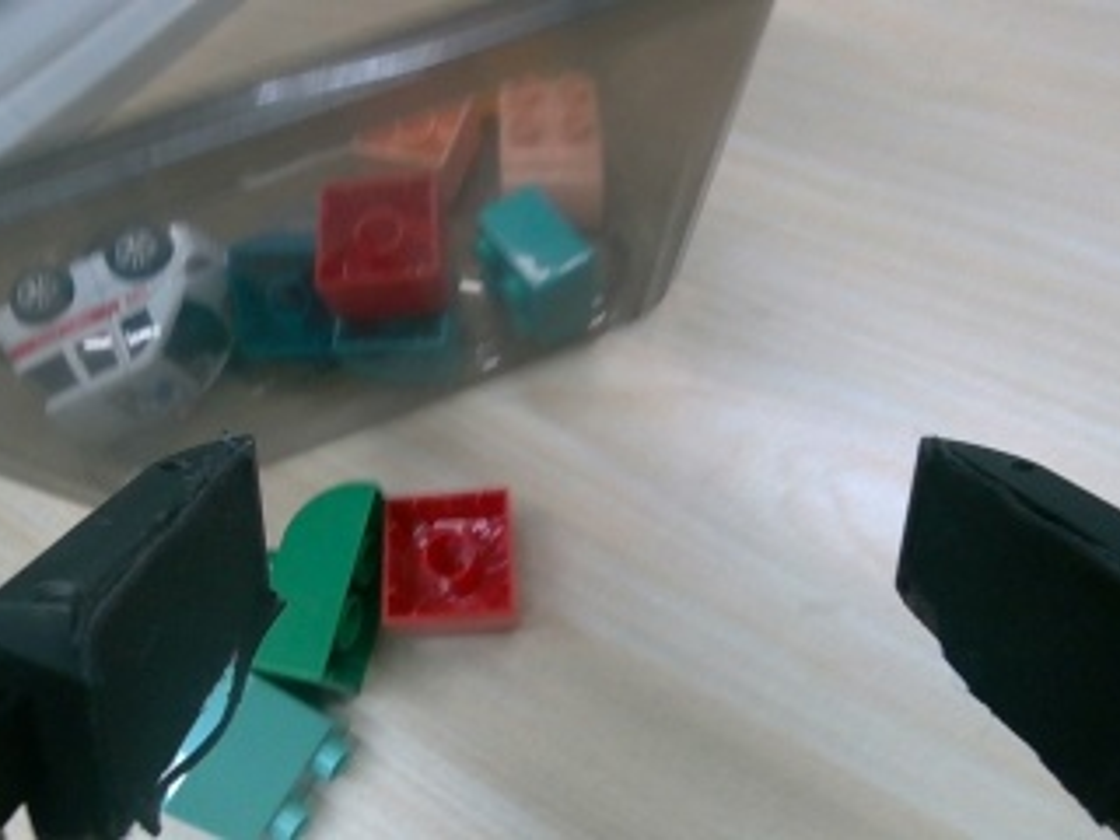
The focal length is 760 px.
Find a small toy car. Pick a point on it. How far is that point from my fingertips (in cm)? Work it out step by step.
Where the fingertips would meet: at (576, 463), depth ~ 11.2 cm
Small toy car: at (106, 323), depth ~ 13.8 cm
Forward = object depth - fingertip depth = 13.8 - 11.2 = 2.6 cm
Right of the fingertips ~ -8.3 cm
Down from the fingertips ~ -2.4 cm
Total distance = sqrt(forward**2 + right**2 + down**2) = sqrt(2.6**2 + (-8.3)**2 + (-2.4)**2) = 9.0 cm
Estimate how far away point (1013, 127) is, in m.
0.26
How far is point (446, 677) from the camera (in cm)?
19.3
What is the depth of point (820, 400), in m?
0.22
